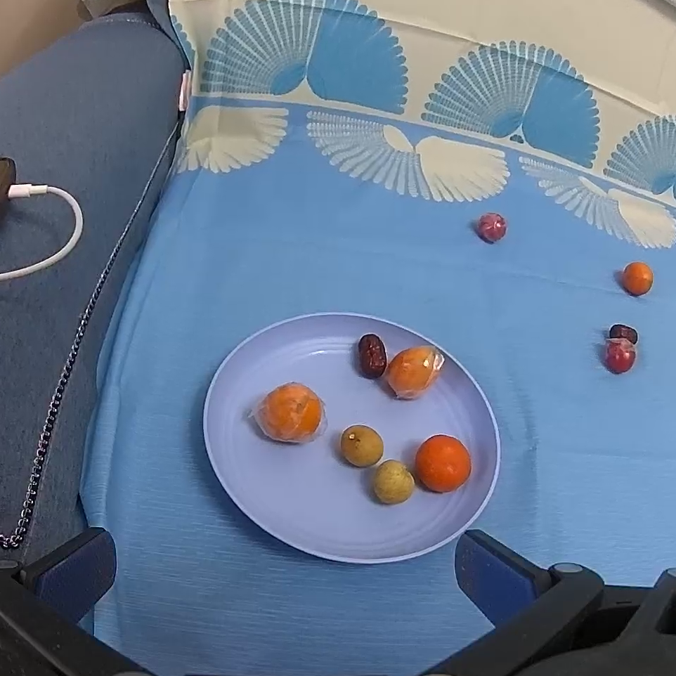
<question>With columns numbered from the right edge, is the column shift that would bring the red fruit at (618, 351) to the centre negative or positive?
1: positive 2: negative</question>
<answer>1</answer>
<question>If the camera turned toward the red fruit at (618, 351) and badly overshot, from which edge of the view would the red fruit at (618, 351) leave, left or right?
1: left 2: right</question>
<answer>1</answer>
